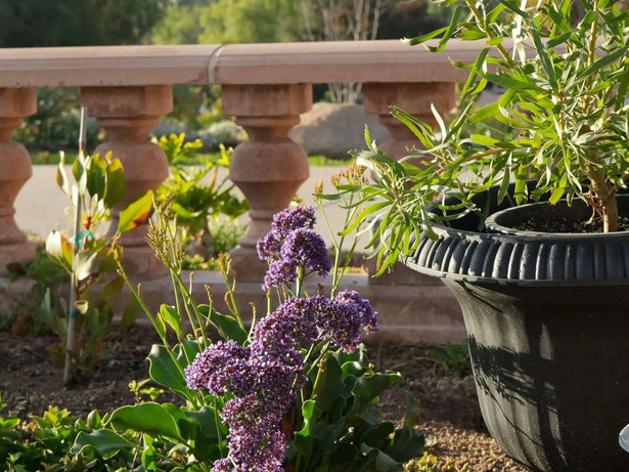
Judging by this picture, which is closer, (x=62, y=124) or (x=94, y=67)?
(x=94, y=67)

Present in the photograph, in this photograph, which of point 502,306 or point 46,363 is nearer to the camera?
point 502,306

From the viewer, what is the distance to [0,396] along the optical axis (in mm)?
3151

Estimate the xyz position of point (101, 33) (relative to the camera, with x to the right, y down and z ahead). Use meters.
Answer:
(-7.66, -7.30, 42.27)

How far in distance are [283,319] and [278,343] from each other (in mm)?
48

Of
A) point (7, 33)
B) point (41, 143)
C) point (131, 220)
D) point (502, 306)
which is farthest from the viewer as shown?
point (7, 33)

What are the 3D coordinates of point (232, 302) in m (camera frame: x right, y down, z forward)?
(-0.19, 0.15, 2.78)

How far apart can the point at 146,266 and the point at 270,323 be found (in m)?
2.30

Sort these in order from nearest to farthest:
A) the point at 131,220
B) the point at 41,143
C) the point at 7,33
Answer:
the point at 131,220, the point at 41,143, the point at 7,33

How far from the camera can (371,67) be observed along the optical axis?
4156 mm

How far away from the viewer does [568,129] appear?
7.58 feet

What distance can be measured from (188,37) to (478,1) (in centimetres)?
6737

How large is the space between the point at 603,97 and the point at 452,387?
1.70 meters

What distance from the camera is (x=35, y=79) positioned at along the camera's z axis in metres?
4.54

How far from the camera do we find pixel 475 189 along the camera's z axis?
2521mm

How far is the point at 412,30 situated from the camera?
3229 cm

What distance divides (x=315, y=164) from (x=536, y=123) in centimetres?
1349

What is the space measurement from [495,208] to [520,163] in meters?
0.34

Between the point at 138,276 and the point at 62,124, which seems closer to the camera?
the point at 138,276

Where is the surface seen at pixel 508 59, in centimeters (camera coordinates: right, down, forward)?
(40, -36, 241)

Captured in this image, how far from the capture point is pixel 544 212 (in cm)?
273

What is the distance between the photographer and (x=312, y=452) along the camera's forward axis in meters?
2.59

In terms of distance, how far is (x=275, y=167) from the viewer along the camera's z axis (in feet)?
15.0
